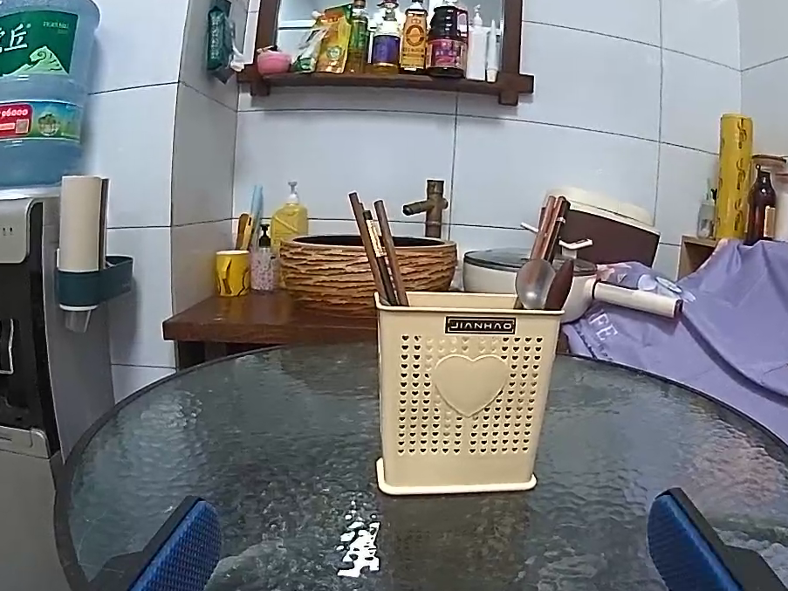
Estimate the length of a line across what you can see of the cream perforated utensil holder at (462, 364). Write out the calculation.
True size ≈ 13.2 cm
Edge pixels: (380, 393), (547, 394)
Size in pixels = √((547 - 380)² + (394 - 393)²) = 167 px
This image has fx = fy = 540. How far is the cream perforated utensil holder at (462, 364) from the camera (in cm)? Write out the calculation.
Distance = focal length · true size / size in pixels = 540 · 13.2 / 167 = 42.7 cm
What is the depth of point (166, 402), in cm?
57.3
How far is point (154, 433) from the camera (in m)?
0.496
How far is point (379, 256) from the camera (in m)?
0.434
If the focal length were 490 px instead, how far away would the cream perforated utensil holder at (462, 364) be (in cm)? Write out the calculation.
Distance = focal length · true size / size in pixels = 490 · 13.2 / 167 = 38.7 cm
